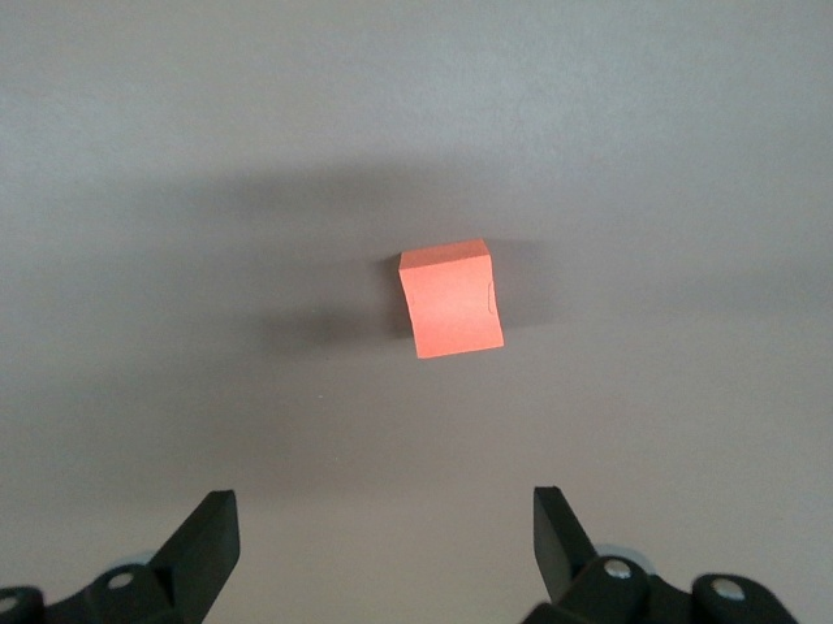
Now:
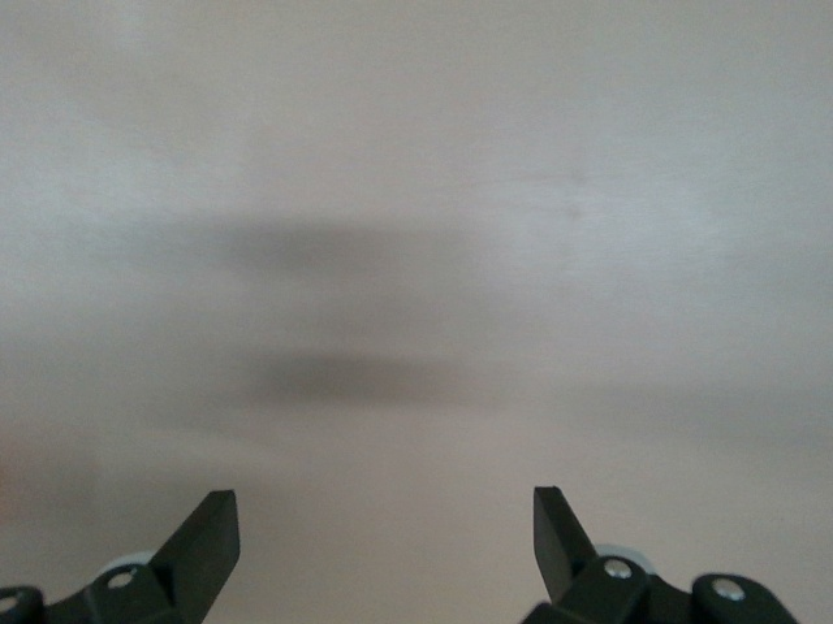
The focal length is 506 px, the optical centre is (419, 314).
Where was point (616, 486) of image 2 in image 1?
[314, 275]
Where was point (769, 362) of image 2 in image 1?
[411, 143]
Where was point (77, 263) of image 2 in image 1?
out of view
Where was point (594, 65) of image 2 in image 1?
out of view
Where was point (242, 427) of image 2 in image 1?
[1, 273]
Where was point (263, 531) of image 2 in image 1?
[48, 360]
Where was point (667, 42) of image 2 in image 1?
out of view
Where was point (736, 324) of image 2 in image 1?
[375, 113]
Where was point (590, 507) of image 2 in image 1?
[298, 296]
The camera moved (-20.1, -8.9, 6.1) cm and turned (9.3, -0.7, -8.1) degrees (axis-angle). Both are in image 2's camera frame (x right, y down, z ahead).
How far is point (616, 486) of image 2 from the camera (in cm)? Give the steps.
Same point in image 1: (314, 275)
Lens distortion: small
Corrected for the turn = (314, 275) rotated by (-9.3, 0.7, 8.1) degrees = (321, 343)
Shift in x = 321 − 616 = -295 px
Pixels from centre = 321 − 419 = -98 px
Depth = (focal length × move right − pixels from centre × move ahead) ÷ shift = (506 × (-20.1) − (-98) × 6.1) ÷ (-295) = (-10170.6 − (-597.8)) ÷ (-295) = -9572.8 ÷ (-295) = 32.5 cm
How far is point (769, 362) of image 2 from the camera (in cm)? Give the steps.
Same point in image 1: (411, 143)
Lens distortion: small
Corrected for the turn = (411, 143) rotated by (-9.3, 0.7, 8.1) degrees = (435, 231)
Shift in x = 435 − 769 = -334 px
Pixels from centre = 435 − 419 = 16 px
Depth = (focal length × move right − pixels from centre × move ahead) ÷ shift = (506 × (-20.1) − 16 × 6.1) ÷ (-334) = (-10170.6 − 97.6) ÷ (-334) = -10268.2 ÷ (-334) = 30.7 cm
